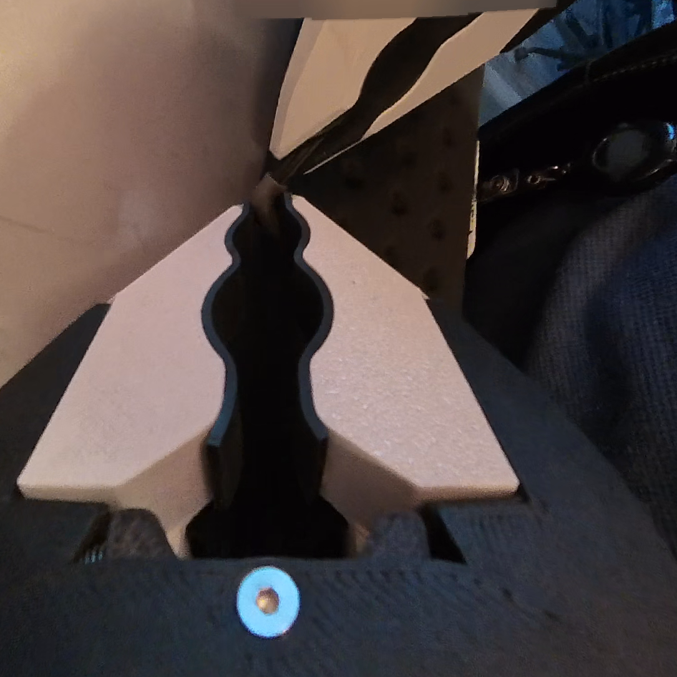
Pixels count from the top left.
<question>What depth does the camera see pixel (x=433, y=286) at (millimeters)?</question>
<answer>Approximately 198 millimeters</answer>
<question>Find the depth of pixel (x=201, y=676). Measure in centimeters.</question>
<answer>Approximately 4.9 centimeters</answer>
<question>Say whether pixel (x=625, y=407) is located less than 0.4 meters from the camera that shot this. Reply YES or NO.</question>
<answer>YES</answer>
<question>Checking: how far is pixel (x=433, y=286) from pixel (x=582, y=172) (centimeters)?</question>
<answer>Approximately 11.3 centimeters</answer>
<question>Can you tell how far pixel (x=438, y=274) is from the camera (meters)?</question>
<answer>Approximately 0.201 meters</answer>
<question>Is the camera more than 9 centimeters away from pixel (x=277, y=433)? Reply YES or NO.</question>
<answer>YES</answer>
